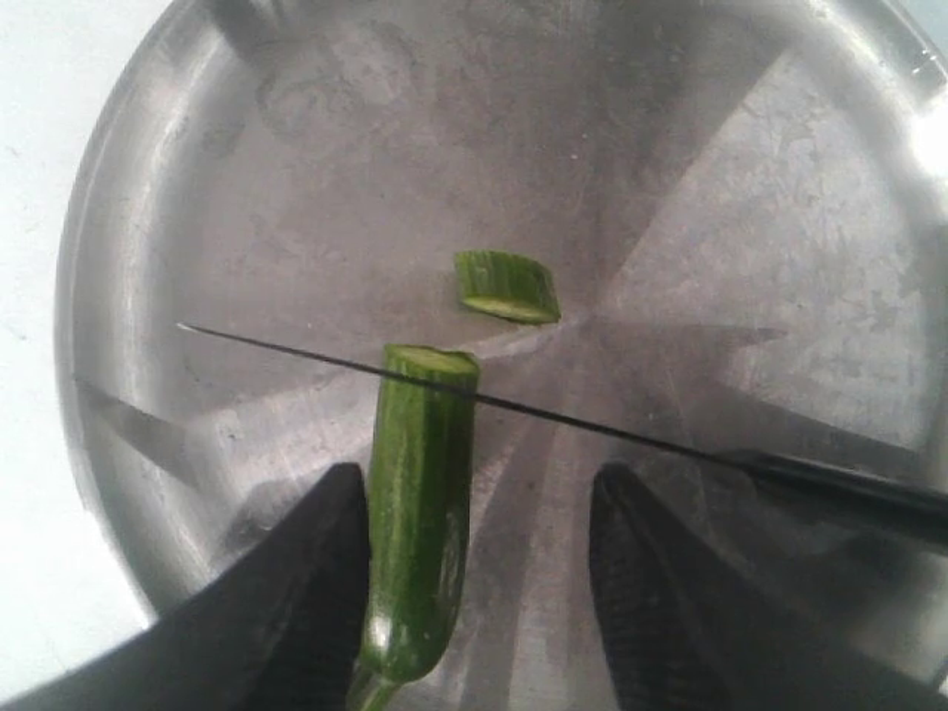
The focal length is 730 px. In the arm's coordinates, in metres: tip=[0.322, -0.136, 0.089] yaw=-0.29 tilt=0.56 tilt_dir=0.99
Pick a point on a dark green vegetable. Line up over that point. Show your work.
Dark green vegetable: at (418, 519)
Going straight down, the gripper lands at: (438, 496)
Gap right in the image ≈ -0.004 m
Gap up in the image ≈ -0.004 m
Image right, in the arm's axes = (cos(yaw), sin(yaw)) = (cos(-0.29), sin(-0.29)) = (0.958, -0.286)
Image up, in the arm's axes = (-sin(yaw), cos(yaw)) = (0.286, 0.958)
Move = gap right × image right + gap up × image up = -0.004 × (0.958, -0.286) + (-0.004) × (0.286, 0.958) = (-0.005, -0.003) m
Target = tip + move = (0.322, -0.136) + (-0.005, -0.003) = (0.317, -0.139) m
Length of the move = √((-0.005)² + (-0.003)²) = 0.006 m
Already lined up (within 0.02 m)? 0.006 < 0.02, so yes
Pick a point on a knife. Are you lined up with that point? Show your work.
Knife: at (593, 427)
Going straight down, the gripper lands at: (438, 496)
Gap right in the image ≈ 0.045 m
Gap up in the image ≈ 0.018 m
Image right, in the arm's axes = (cos(yaw), sin(yaw)) = (cos(-0.29), sin(-0.29)) = (0.958, -0.286)
Image up, in the arm's axes = (-sin(yaw), cos(yaw)) = (0.286, 0.958)
Move = gap right × image right + gap up × image up = 0.045 × (0.958, -0.286) + 0.018 × (0.286, 0.958) = (0.048, 0.004) m
Target = tip + move = (0.322, -0.136) + (0.048, 0.004) = (0.370, -0.132) m
Length of the move = √(0.048² + 0.004²) = 0.048 m
Lined up (within 0.02 m)? 0.048 ≥ 0.02, so no
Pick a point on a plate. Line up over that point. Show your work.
Plate: at (770, 222)
Going straight down, the gripper lands at: (438, 496)
Gap right in the image ≈ 0.100 m
Gap up in the image ≈ 0.078 m
Image right, in the arm's axes = (cos(yaw), sin(yaw)) = (cos(-0.29), sin(-0.29)) = (0.958, -0.286)
Image up, in the arm's axes = (-sin(yaw), cos(yaw)) = (0.286, 0.958)
Move = gap right × image right + gap up × image up = 0.100 × (0.958, -0.286) + 0.078 × (0.286, 0.958) = (0.118, 0.046) m
Target = tip + move = (0.322, -0.136) + (0.118, 0.046) = (0.440, -0.090) m
Length of the move = √(0.118² + 0.046²) = 0.127 m
Already lined up (within 0.02 m)? 0.127 ≥ 0.02, so no
